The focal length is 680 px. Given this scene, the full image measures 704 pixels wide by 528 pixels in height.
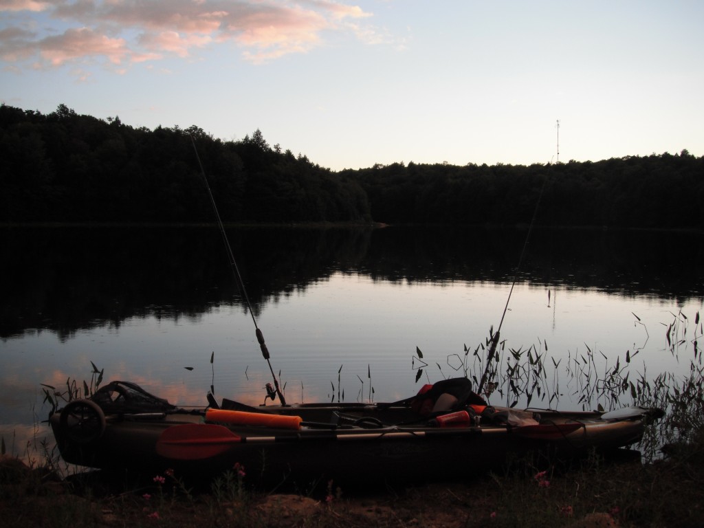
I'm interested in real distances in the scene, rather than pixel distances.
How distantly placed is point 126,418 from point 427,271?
81.2 ft

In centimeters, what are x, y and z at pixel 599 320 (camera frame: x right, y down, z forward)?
(652, 148, 1780)

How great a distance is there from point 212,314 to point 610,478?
40.2ft

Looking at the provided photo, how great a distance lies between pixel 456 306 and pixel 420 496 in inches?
526

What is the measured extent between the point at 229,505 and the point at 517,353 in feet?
20.9

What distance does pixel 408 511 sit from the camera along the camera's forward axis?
6.27 meters

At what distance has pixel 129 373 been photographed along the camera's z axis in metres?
11.4

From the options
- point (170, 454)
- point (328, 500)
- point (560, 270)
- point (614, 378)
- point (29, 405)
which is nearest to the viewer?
point (328, 500)

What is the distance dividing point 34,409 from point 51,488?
10.8 ft

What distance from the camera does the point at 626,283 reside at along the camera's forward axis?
26188mm

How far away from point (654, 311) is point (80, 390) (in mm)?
15582

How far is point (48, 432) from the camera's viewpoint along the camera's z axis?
324 inches

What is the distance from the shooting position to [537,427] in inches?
283

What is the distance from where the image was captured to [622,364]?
42.4 ft

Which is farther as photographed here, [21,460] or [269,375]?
[269,375]

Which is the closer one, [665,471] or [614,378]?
[665,471]

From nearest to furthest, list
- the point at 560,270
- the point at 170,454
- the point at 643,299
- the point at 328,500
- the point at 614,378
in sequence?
the point at 328,500 < the point at 170,454 < the point at 614,378 < the point at 643,299 < the point at 560,270

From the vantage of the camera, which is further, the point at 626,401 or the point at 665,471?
the point at 626,401

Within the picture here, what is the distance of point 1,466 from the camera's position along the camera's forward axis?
20.1ft

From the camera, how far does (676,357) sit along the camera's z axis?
1339 cm

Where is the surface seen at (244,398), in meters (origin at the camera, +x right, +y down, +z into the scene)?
(-1.61, 2.01, 10.12)

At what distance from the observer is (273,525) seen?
5398mm

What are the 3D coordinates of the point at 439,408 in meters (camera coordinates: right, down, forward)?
(1.00, 1.64, 7.68)
